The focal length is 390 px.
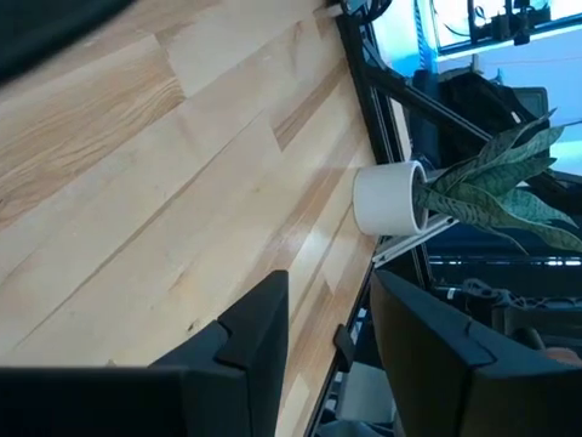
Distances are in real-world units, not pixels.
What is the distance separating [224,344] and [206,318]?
22.3 cm

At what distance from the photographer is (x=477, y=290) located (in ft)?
2.311

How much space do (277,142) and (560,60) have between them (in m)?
3.907

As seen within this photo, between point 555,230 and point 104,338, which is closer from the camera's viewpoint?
point 104,338

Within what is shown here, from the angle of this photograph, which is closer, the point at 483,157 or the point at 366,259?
the point at 483,157

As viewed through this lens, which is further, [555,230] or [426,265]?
[426,265]

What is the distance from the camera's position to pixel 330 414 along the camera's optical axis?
43.2 centimetres

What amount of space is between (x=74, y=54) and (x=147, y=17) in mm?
60

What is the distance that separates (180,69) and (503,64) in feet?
13.018

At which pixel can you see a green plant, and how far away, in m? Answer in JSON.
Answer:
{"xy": [388, 198], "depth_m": 0.485}

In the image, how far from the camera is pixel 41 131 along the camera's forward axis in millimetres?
189

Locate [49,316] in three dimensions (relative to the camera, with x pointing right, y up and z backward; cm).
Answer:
(-11.6, -4.7, -18.8)

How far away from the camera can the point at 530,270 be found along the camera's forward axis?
93.03 inches

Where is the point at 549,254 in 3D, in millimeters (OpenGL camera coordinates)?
(1605, -221, -2387)

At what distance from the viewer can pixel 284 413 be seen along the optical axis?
354mm

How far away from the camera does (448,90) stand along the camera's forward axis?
7.696 ft

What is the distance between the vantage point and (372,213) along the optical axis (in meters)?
0.500

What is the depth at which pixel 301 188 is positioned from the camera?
0.395 metres
